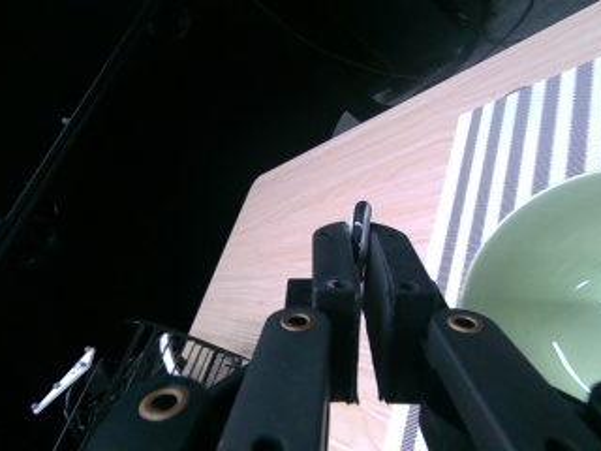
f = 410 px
Operator: What's the camera's distance to point (342, 335)? (Unit: metres) Number only.
Robot: 0.077
Operator: How far back from point (515, 217) is point (547, 68) along the optical axis? (Unit: metres) Number only.
Robot: 0.123
Operator: Point (547, 139) and point (205, 190): which of them is farther from the lens?
Robot: point (205, 190)
Operator: In three-dimensional space, how far apart are point (547, 68) and point (547, 139)? (Unit: metres) Number only.
Robot: 0.076
Operator: Estimate the distance between the camera and point (248, 316). (Unit: metres) Number only.
Robot: 0.562
